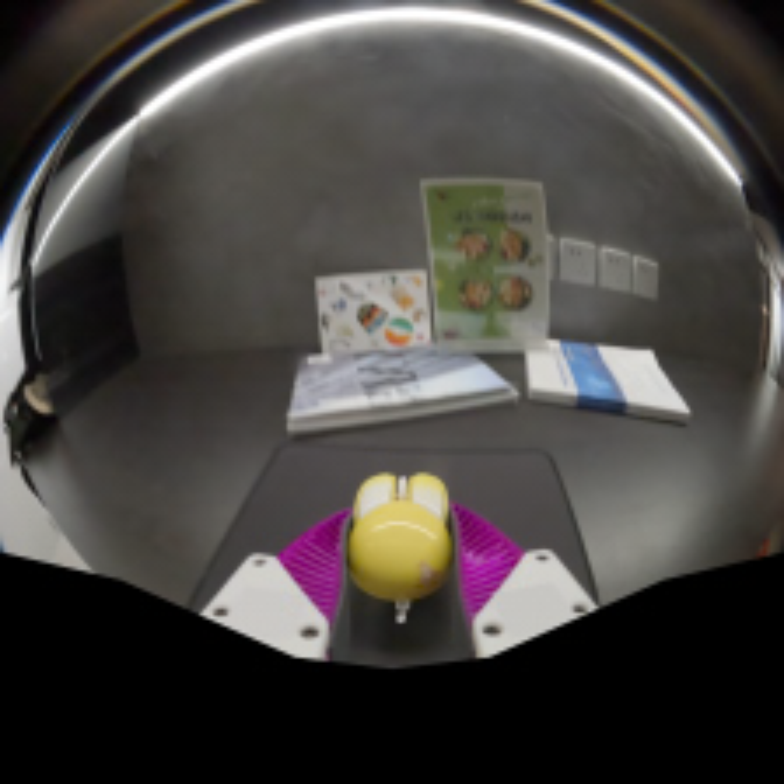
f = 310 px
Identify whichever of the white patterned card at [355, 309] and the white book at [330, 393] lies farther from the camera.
Probably the white patterned card.

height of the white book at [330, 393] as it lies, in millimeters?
It stands 23 millimeters high.

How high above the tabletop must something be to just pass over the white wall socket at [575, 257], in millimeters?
Its top is 226 millimeters up.

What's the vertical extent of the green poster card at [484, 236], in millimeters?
It's 310 millimeters tall.

